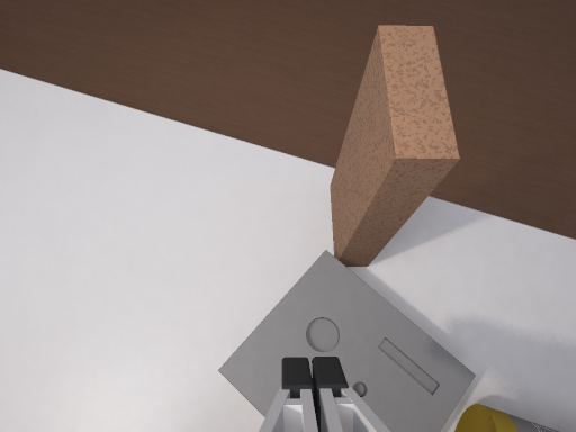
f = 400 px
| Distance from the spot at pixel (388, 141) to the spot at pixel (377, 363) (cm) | 17.6 |
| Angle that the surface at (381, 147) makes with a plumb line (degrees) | 0 |
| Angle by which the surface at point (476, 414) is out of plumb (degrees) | 0 |
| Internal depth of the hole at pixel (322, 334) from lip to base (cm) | 0.7 |
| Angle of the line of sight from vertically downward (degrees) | 22 |
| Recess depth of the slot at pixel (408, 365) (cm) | 0.4 |
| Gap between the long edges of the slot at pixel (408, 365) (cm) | 1.0 |
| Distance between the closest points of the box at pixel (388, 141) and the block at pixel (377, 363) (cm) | 0.4 |
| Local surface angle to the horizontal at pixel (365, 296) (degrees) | 0 |
